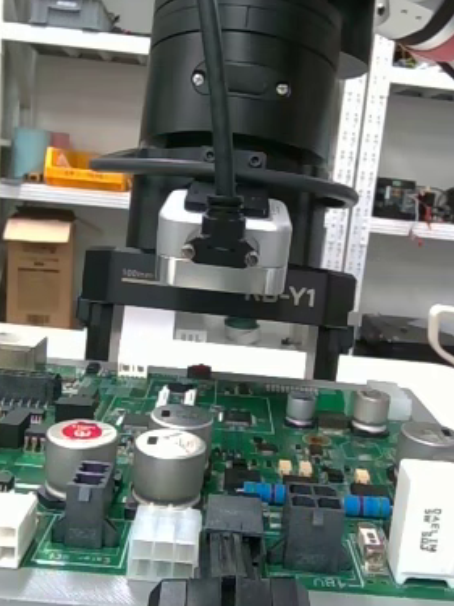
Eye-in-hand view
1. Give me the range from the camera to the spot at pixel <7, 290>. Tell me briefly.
About 2.49m.
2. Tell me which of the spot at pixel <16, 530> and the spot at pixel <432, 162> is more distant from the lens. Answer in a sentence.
The spot at pixel <432, 162> is deeper.
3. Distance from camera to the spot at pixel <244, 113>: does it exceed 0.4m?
no
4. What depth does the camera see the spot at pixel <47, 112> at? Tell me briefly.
Close to 2.76m.
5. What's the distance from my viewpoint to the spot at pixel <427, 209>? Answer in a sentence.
Its depth is about 2.70m.
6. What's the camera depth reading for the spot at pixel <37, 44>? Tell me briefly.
2.43m, roughly.
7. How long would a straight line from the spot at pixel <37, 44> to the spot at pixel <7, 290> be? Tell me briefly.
0.95m or so.
